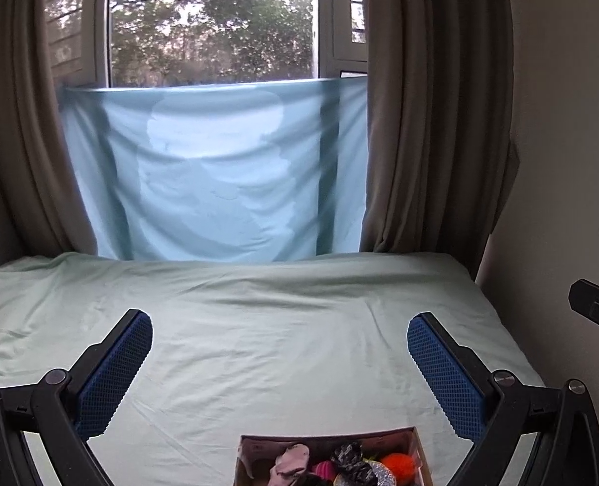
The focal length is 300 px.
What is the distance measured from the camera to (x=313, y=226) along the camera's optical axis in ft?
3.980

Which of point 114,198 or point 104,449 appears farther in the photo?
point 114,198

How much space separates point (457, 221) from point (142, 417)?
3.920 ft

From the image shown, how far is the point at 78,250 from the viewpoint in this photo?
1.040 meters

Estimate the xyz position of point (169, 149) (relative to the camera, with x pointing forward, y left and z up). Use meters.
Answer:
(1.013, 0.475, 0.343)

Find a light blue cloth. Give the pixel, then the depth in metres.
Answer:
(217, 176), 1.089 metres

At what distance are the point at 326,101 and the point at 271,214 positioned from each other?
0.475 meters

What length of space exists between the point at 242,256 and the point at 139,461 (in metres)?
0.914

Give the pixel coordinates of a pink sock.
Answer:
[289,470]

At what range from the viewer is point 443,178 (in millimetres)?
964

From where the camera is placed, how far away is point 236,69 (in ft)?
3.059

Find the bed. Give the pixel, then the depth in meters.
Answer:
[261, 319], 0.860 meters

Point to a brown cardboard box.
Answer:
(424, 480)

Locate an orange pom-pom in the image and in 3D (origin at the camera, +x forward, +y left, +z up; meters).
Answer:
(400,464), at (0.420, -0.187, -0.397)

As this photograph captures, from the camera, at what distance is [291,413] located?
59.9 centimetres

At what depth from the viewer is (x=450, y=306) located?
0.905m

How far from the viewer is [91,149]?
0.954 metres

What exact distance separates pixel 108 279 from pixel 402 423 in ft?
3.503

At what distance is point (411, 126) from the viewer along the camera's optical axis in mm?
817

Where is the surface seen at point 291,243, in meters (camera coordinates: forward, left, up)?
(1.244, 0.032, 0.000)

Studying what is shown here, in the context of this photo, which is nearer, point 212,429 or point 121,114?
point 212,429
